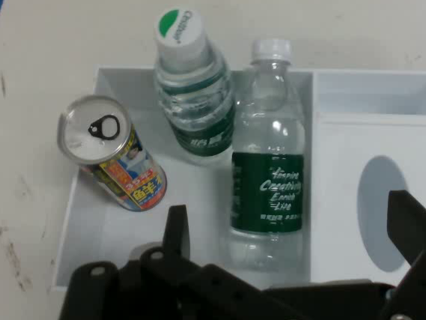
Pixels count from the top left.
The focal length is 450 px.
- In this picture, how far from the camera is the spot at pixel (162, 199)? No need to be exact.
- ~0.44 m
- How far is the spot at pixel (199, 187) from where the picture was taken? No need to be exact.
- ~0.44 m
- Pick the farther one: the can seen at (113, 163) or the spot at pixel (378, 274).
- The spot at pixel (378, 274)
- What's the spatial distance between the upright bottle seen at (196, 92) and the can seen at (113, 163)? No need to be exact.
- ~0.08 m
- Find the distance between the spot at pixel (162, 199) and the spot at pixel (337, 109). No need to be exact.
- ~0.20 m
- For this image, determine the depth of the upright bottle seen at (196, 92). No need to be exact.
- ~0.31 m
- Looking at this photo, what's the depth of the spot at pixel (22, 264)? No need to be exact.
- ~0.43 m
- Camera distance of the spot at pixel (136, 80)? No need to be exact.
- ~0.42 m
